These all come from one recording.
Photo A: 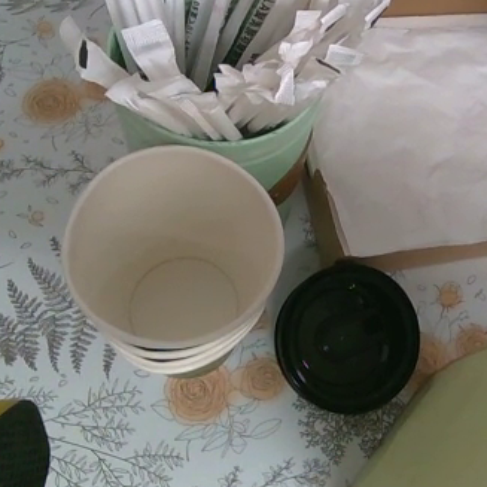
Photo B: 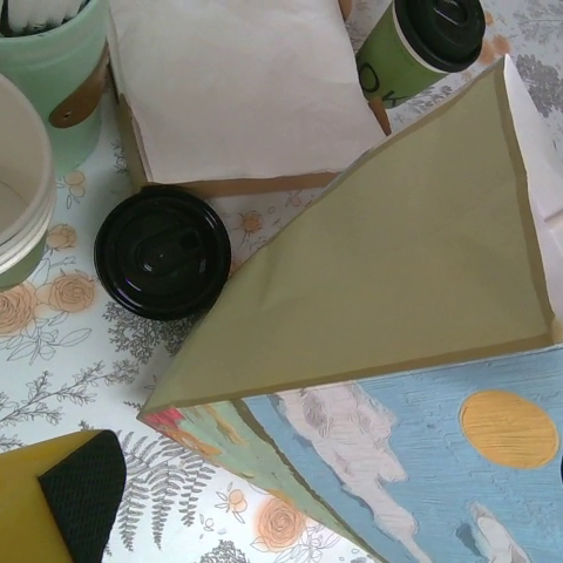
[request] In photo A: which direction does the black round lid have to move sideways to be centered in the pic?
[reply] left
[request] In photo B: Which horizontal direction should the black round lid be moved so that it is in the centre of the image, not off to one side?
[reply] right
